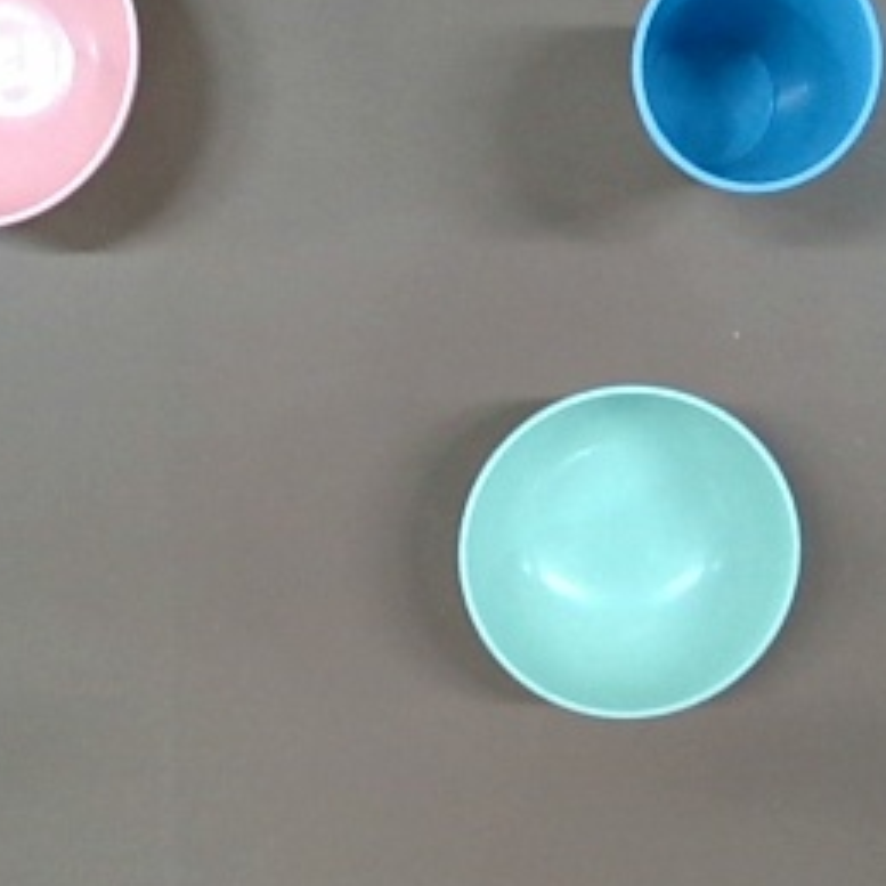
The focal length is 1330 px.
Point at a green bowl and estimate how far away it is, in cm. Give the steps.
Pixel: (624, 549)
Edges: (460, 552), (798, 552)
Apparent size = 798 - 460 = 338 px
Real size: about 13.8 cm
Depth = focal length * real size / apparent size = 1330 * 13.8 / 338 = 54.3 cm
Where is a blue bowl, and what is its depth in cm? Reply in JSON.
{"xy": [761, 53], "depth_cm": 52.0}
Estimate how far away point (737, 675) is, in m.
0.54
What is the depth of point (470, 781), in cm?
60.1
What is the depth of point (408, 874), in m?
0.61
